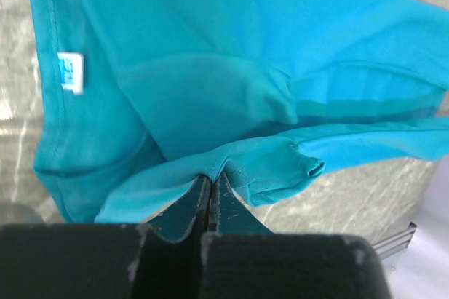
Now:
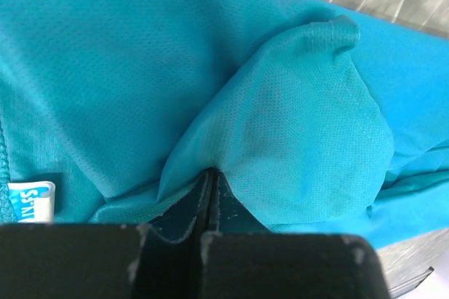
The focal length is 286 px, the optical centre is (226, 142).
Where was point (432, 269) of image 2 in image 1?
[415, 226]
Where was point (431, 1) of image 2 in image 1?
out of view
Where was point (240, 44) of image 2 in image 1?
out of view
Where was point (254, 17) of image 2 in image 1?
out of view
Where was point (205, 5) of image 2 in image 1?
out of view
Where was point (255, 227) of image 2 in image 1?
on the gripper
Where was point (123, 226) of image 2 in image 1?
on the gripper
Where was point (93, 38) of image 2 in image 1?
out of view
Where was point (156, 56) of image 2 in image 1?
out of view
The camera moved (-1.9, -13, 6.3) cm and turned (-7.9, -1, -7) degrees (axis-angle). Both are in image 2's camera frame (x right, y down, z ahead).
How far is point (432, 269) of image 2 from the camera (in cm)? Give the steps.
Same point in image 1: (415, 226)
Lens distortion: small
Corrected for the turn = (415, 226) rotated by (7.9, 1, 7) degrees = (406, 207)
Shift in y = 207 - 269 = -62 px
Pixels from centre = 207 - 142 = 65 px
Depth = (focal length * move down - pixels from centre * move ahead) / shift = (286 * (-13) - 65 * 6.3) / (-62) = (-3718 - 409.5) / (-62) = -4127.5 / (-62) = 66.6 cm
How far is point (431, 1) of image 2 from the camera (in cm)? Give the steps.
Same point in image 1: out of view, so can't triangulate
Estimated depth ~ 14.8 cm
